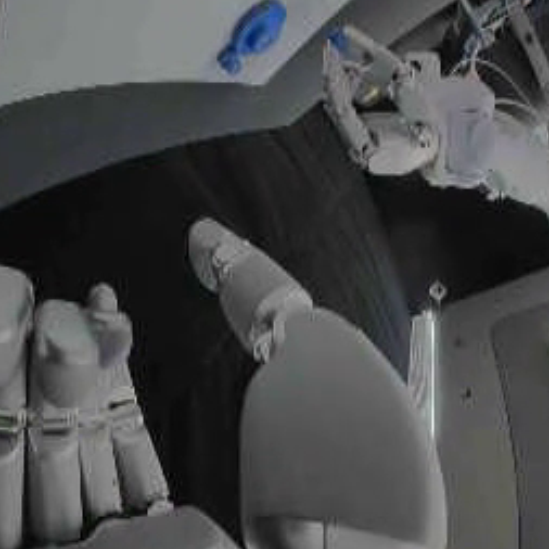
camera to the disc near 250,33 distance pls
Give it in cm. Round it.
It's 27 cm away.
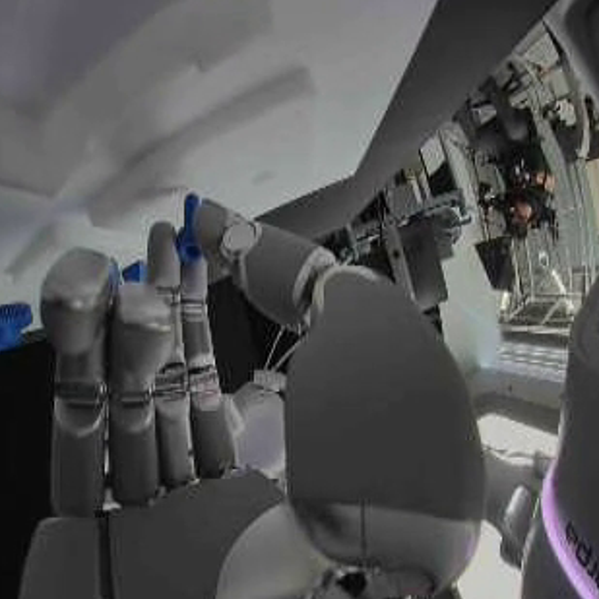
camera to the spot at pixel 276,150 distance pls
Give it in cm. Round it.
It's 13 cm away.
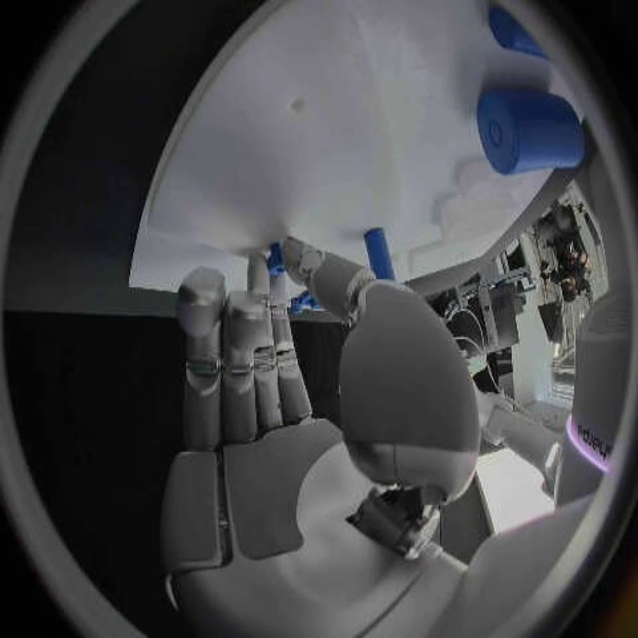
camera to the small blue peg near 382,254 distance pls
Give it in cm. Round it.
It's 11 cm away.
